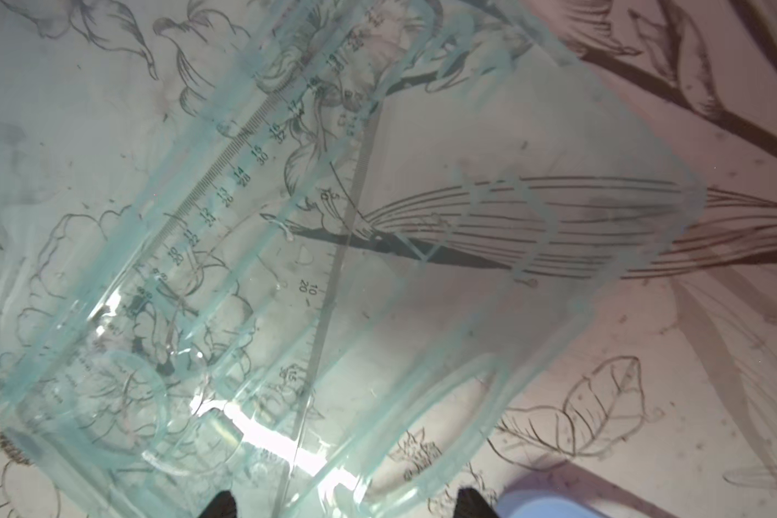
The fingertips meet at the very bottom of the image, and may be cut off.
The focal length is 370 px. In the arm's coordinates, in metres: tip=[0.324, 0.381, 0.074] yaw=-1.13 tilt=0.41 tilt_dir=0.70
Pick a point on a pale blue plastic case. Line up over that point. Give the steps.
Pale blue plastic case: pixel (368, 232)
Going straight down, the gripper lands at: (364, 420)
Offset right in the picture ≈ 0.000 m
Offset up in the picture ≈ 0.073 m
Picture right, in the arm's axes = (cos(yaw), sin(yaw)) = (cos(-1.13), sin(-1.13)) = (0.427, -0.904)
Picture up, in the arm's axes = (-sin(yaw), cos(yaw)) = (0.904, 0.427)
Move = offset right × picture right + offset up × picture up = 0.000 × (0.427, -0.904) + 0.073 × (0.904, 0.427) = (0.066, 0.031) m
Target = tip + move = (0.324, 0.381) + (0.066, 0.031) = (0.390, 0.412) m
Distance to move = √(0.066² + 0.031²) = 0.073 m
Lined up to begin with (within 0.02 m)? 0.073 ≥ 0.02, so no
